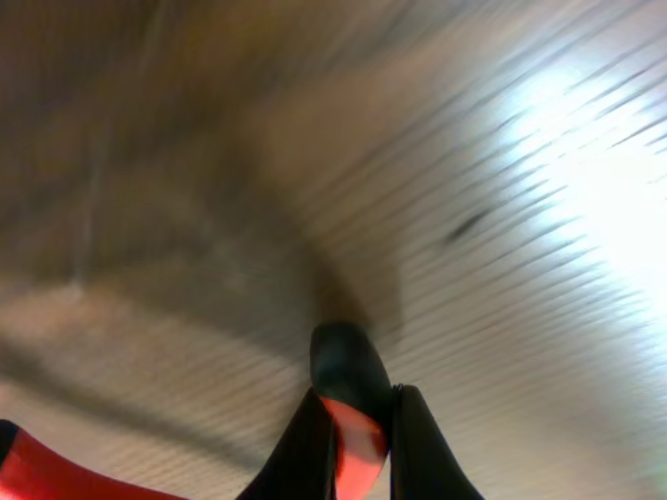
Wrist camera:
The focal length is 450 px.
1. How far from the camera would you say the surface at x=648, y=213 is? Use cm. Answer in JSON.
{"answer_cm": 7.7}
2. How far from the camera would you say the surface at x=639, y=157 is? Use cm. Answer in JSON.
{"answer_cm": 7.0}
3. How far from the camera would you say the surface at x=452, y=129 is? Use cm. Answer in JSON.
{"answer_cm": 6.8}
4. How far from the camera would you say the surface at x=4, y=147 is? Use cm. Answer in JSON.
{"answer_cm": 7.1}
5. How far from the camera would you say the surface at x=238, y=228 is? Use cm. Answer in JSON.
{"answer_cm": 8.0}
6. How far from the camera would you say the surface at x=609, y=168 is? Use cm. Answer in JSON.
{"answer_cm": 7.2}
